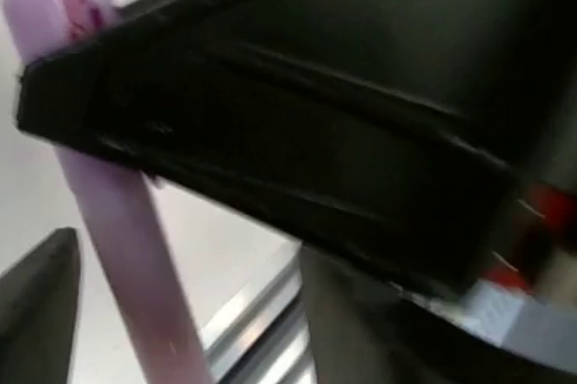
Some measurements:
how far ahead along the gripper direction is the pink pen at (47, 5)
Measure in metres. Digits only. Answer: 0.01
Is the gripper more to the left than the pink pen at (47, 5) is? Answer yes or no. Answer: No.
